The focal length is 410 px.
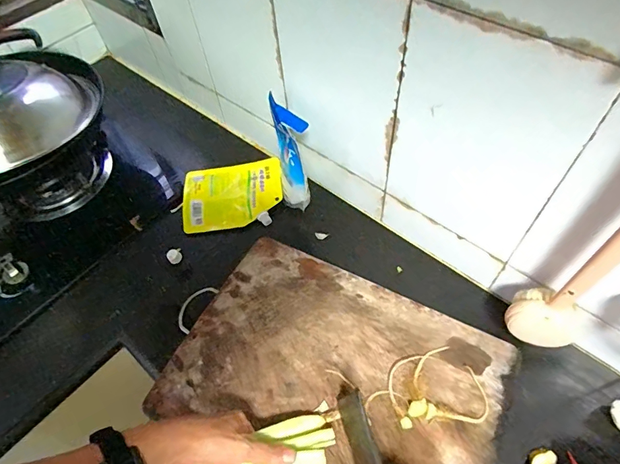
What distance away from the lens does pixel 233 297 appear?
0.609 metres

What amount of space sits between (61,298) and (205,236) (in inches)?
9.65

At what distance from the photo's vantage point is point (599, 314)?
19.99 inches

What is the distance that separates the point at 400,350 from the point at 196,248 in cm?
37.7

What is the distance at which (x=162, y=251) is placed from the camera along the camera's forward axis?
0.704 meters

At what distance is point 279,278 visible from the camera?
2.064 feet

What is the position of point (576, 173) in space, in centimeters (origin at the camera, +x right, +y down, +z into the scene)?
(26.2, -5.8, 40.5)

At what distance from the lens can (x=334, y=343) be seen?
566mm

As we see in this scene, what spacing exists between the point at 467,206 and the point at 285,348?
1.034 ft

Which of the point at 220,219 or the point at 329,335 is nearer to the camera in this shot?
the point at 329,335

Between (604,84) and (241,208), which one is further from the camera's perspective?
(241,208)

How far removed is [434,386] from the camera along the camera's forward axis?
1.713 ft

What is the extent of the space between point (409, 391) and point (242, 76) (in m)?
0.878

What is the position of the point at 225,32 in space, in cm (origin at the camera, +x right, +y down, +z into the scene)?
(-19.6, -46.6, 96.3)

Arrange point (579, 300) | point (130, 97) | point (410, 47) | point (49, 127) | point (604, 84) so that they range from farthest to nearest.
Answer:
point (130, 97) → point (49, 127) → point (579, 300) → point (410, 47) → point (604, 84)

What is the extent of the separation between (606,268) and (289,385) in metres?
0.381

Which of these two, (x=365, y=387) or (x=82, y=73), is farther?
(x=82, y=73)

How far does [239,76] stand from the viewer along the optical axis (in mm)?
1082

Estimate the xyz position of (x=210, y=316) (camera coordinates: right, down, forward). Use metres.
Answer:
(-0.144, 0.122, 0.597)

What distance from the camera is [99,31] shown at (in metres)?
1.020

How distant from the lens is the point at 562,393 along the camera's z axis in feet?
1.830

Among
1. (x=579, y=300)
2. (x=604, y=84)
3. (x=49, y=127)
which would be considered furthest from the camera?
(x=49, y=127)

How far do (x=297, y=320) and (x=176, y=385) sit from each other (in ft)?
0.597
